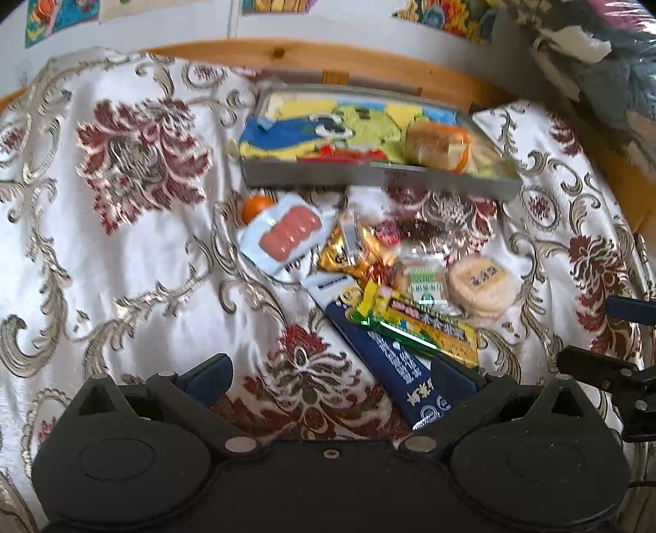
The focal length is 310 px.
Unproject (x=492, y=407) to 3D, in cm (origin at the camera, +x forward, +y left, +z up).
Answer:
(7.2, -4.5, -3.5)

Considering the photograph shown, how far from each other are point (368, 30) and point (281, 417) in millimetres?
640

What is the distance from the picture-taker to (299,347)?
0.228 m

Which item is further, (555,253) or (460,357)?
(555,253)

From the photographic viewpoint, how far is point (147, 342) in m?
0.193

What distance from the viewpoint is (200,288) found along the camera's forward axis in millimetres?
232

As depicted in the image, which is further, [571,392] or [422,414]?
[422,414]

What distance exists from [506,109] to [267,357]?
577 millimetres

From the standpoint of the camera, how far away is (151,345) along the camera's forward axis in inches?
7.61

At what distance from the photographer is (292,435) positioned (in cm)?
15.9

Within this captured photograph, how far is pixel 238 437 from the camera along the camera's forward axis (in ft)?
0.199

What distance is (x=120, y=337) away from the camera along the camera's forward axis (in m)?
0.189

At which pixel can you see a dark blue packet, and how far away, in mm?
[393, 361], 209 mm

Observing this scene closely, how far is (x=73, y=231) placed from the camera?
195mm

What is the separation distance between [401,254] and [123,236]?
0.258 m

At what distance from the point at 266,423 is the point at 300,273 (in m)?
0.142

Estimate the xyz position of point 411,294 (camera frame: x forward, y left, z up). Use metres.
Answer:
(0.262, -0.070, -0.011)

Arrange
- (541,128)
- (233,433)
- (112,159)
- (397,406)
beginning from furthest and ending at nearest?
1. (541,128)
2. (112,159)
3. (397,406)
4. (233,433)
